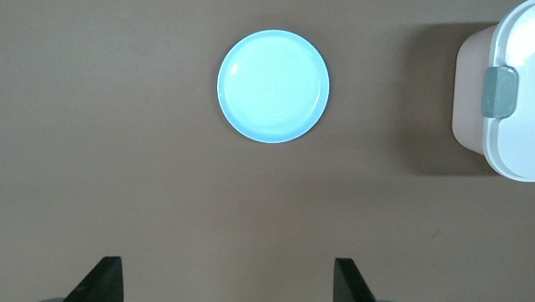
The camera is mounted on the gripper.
For the light blue plate, is its width over 8.7 cm? Write 1 for yes and 0 for no. 1
Estimate how far from the lens the light blue plate is. 61.2 cm
